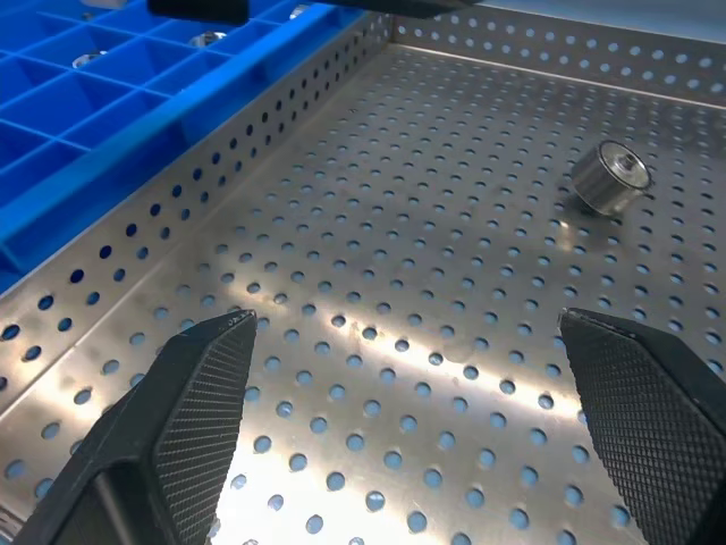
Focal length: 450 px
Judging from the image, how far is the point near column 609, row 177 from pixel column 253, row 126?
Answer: approx. 21.9 cm
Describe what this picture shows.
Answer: A gripper with two dark, textured fingers is over a perforated metal tray holding a small shiny cylindrical part, with a blue divided container alongside.
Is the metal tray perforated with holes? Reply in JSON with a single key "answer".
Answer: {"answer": "yes"}
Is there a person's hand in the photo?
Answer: No, none is visible.
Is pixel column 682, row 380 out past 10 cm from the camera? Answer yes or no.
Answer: no
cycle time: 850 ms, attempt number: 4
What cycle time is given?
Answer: The cycle time given is 850 ms.
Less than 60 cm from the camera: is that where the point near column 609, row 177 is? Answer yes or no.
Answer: yes
